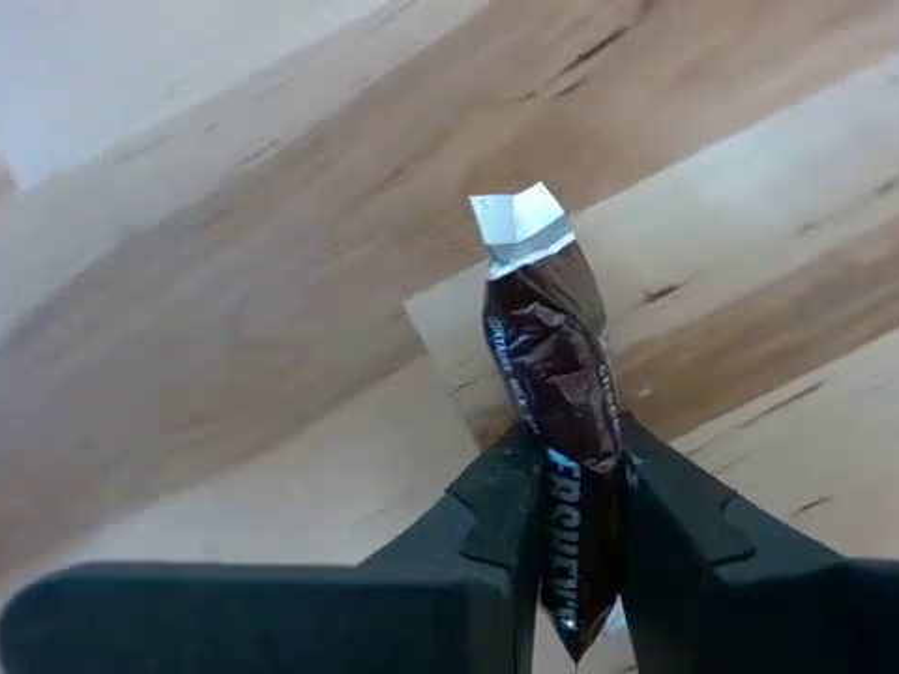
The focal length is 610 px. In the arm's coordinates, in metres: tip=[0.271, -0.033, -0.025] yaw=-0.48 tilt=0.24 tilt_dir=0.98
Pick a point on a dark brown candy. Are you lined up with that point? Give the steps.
Dark brown candy: pixel (557, 401)
Going straight down, the gripper lands at: (579, 447)
Offset right in the image ~ -0.006 m
Offset up in the image ~ 0.014 m
Image right, in the arm's axes = (cos(yaw), sin(yaw)) = (cos(-0.48), sin(-0.48)) = (0.887, -0.462)
Image up, in the arm's axes = (-sin(yaw), cos(yaw)) = (0.462, 0.887)
Move = offset right * image right + offset up * image up = -0.006 * (0.887, -0.462) + 0.014 * (0.462, 0.887) = (0.001, 0.015) m
New position = tip + move = (0.271, -0.033) + (0.001, 0.015) = (0.272, -0.018) m
Length of the move = sqrt(0.001**2 + 0.015**2) = 0.015 m
Lined up (within 0.02 m)? 0.015 < 0.02, so yes
